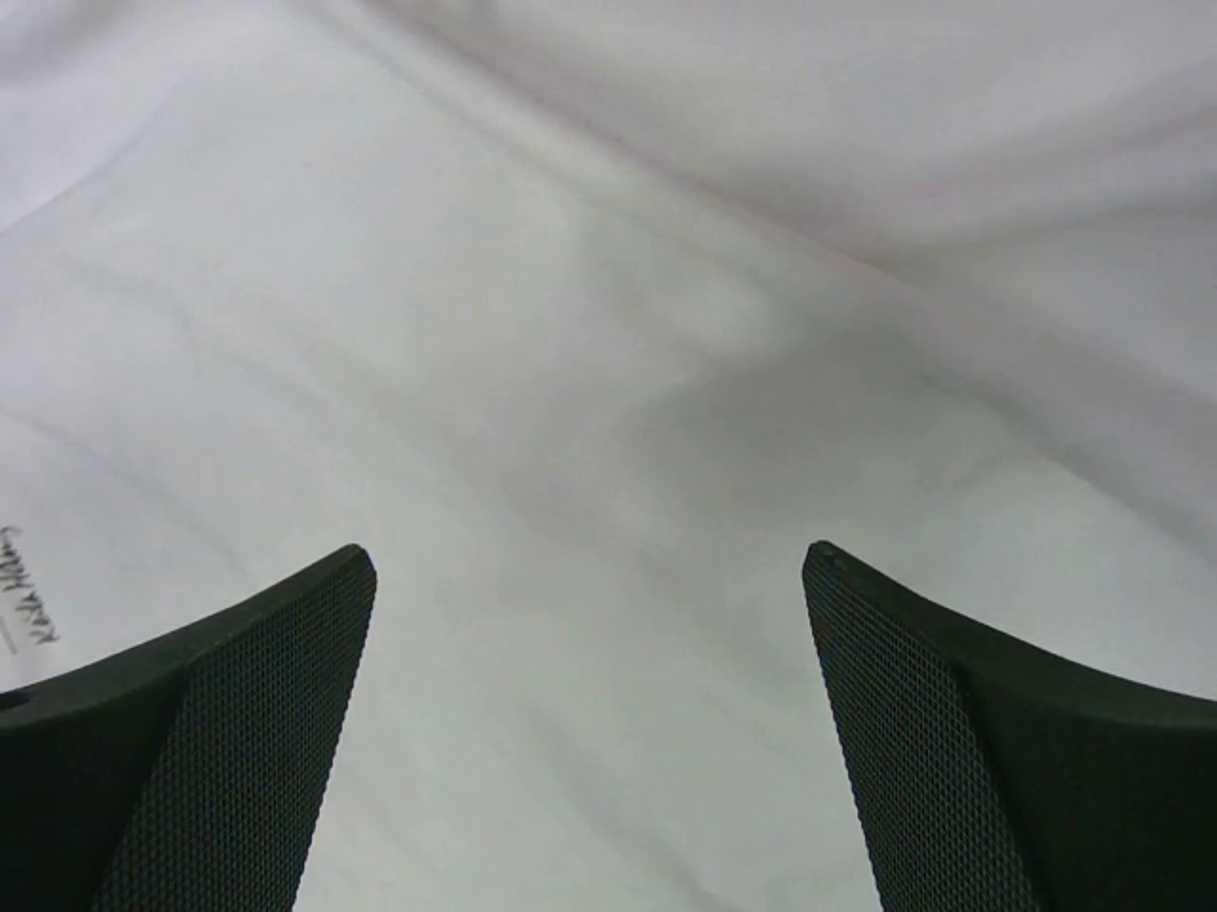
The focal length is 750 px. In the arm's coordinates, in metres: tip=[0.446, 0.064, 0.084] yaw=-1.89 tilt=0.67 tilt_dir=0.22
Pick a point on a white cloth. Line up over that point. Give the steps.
White cloth: at (584, 304)
Where the gripper would land: (682, 461)
Offset right in the picture: about -0.029 m
Offset up in the picture: about 0.042 m
Picture right, in the arm's axes = (cos(yaw), sin(yaw)) = (cos(-1.89), sin(-1.89)) = (-0.314, -0.949)
Picture up, in the arm's axes = (-sin(yaw), cos(yaw)) = (0.949, -0.314)
Move = offset right * picture right + offset up * picture up = -0.029 * (-0.314, -0.949) + 0.042 * (0.949, -0.314) = (0.049, 0.014) m
Goal = tip + move = (0.446, 0.064) + (0.049, 0.014) = (0.495, 0.078) m
Length of the move = sqrt(0.049^2 + 0.014^2) = 0.051 m
Lined up already (within 0.02 m)? 0.051 >= 0.02, so no
